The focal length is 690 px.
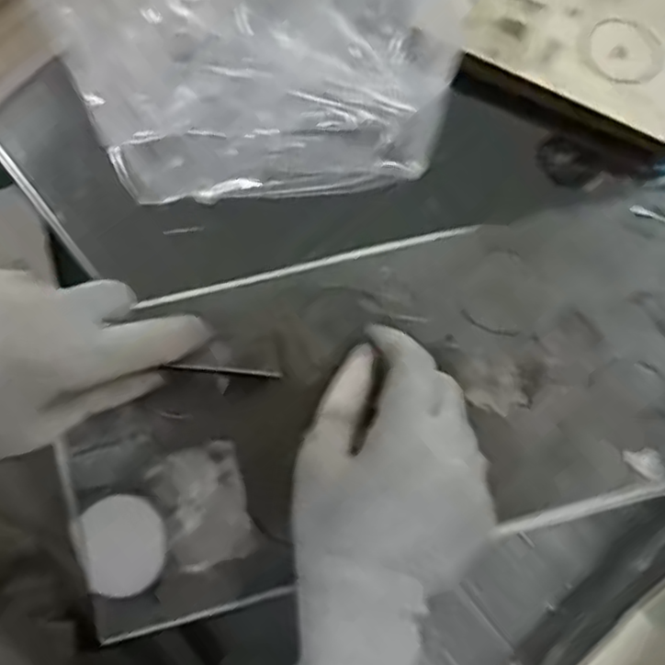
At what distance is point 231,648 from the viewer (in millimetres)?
453

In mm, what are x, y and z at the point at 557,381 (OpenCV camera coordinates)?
(112, 25, 342)

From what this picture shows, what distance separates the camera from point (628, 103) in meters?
0.398

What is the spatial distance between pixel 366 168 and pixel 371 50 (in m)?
0.073

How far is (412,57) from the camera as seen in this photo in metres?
0.387

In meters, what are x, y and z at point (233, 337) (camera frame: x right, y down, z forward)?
(-0.048, 0.002, 0.337)

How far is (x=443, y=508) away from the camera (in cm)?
27.4

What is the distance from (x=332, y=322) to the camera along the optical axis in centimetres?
35.1

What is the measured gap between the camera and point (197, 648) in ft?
1.477

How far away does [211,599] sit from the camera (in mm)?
312

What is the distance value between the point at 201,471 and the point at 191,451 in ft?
0.036

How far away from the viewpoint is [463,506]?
27.5 cm

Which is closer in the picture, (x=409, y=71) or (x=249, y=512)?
(x=249, y=512)

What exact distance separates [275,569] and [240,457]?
5.4 cm

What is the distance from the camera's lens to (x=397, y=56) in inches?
15.17

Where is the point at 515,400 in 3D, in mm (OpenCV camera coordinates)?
(91, 34, 342)

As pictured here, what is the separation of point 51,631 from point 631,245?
39.6 centimetres

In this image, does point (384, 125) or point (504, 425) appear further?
point (384, 125)

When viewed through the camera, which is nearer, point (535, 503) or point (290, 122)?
point (535, 503)

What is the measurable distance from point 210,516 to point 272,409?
5.8 cm

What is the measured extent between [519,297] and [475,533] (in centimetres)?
13.1
